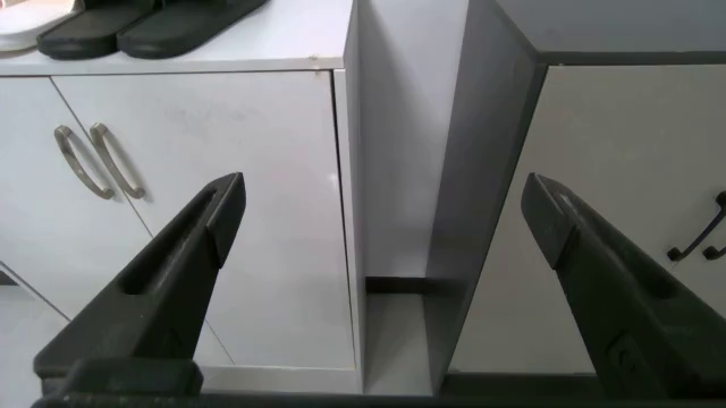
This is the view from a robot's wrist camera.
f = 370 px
Input: Say the depth of the surface at column 238, row 248. Give it in inches. Return JSON.
Output: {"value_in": 19.3}
Input: Estimate depth: the surface at column 224, row 384. Give it in inches. Return JSON.
Output: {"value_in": 31.0}
Input: Quick check: how far is the surface at column 224, row 384 from the surface at column 238, row 248 (inches)? Return JSON.
Output: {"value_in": 18.2}
